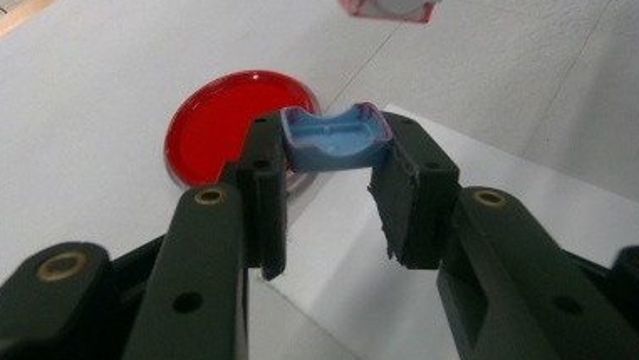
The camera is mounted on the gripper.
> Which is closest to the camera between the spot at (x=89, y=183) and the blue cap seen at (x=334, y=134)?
blue cap seen at (x=334, y=134)
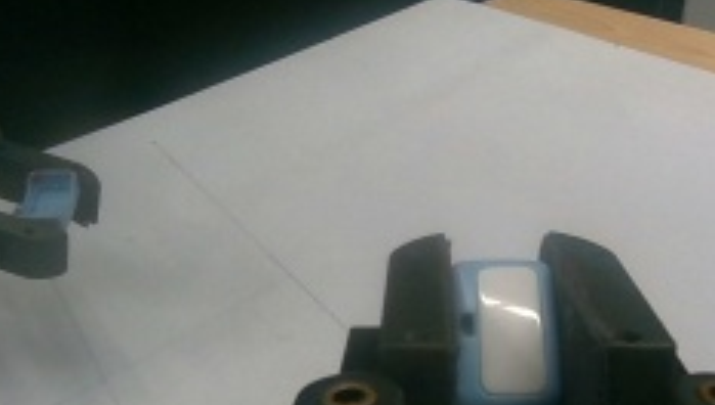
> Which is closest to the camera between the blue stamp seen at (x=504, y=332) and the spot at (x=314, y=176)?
blue stamp seen at (x=504, y=332)
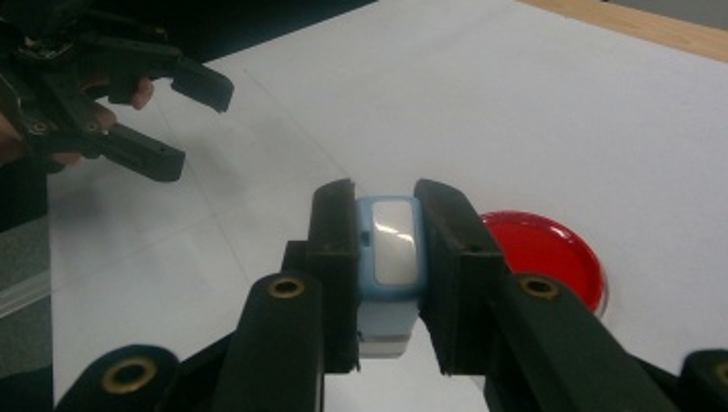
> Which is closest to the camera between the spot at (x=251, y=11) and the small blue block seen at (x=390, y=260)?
small blue block seen at (x=390, y=260)
